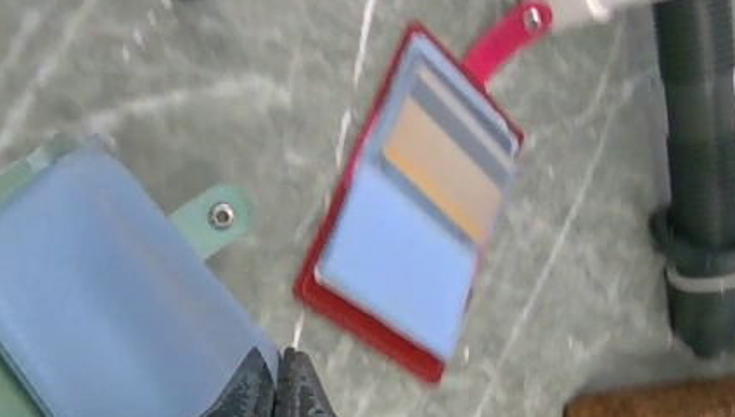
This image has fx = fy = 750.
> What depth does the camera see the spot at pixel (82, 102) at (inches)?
About 10.8 in.
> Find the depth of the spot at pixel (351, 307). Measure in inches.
Somewhere near 13.7 in.
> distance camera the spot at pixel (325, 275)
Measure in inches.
13.2 in from the camera.
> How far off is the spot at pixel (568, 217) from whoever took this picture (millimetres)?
Estimated at 481 mm.
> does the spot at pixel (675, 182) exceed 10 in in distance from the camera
Yes.
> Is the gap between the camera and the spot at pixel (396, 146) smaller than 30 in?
Yes.
